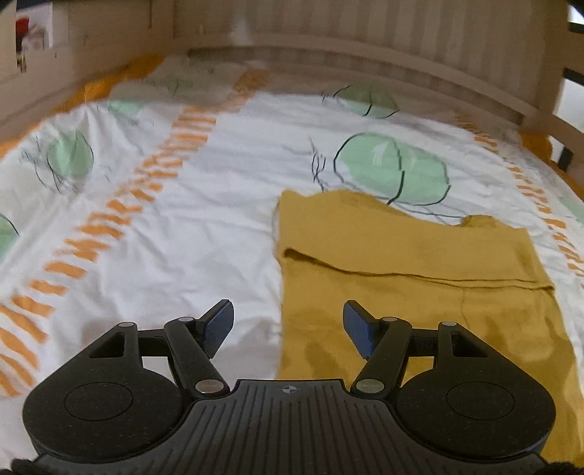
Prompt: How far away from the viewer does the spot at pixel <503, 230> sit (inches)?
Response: 13.4 inches

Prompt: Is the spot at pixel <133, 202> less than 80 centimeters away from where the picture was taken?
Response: Yep

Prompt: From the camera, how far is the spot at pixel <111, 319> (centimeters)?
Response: 21.2 centimeters

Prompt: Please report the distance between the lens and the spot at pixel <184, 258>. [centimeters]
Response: 28.0 centimeters

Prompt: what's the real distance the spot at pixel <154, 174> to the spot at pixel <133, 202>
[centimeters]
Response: 8.4 centimeters

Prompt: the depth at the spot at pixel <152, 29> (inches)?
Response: 30.9 inches

